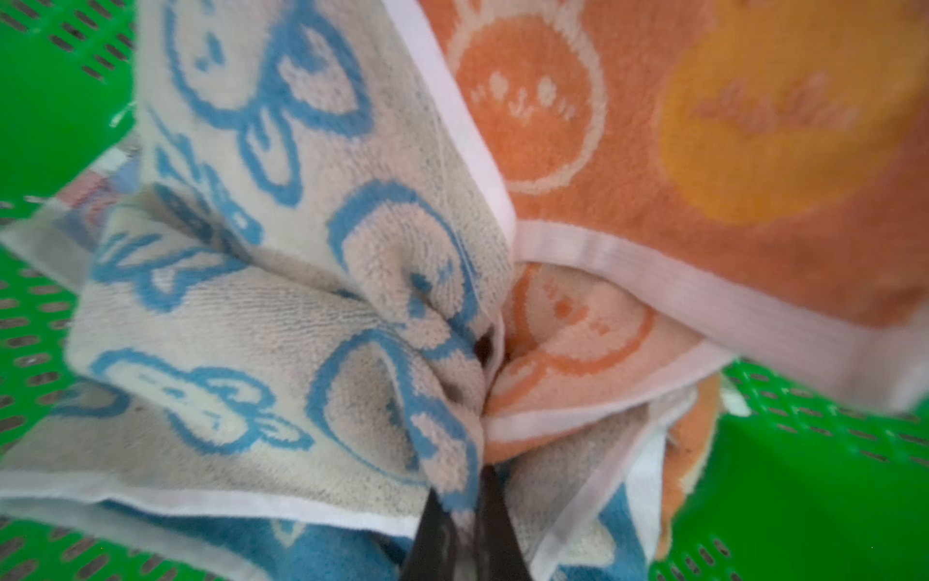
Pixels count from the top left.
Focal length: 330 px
Would the orange towel near <704, 150> get closer to the centre if the camera's view shifted left? Answer: no
Hooking the blue towel near <322, 553> and towing it leftward across the picture would take it which way, away from the centre or toward the centre? Answer: away from the centre
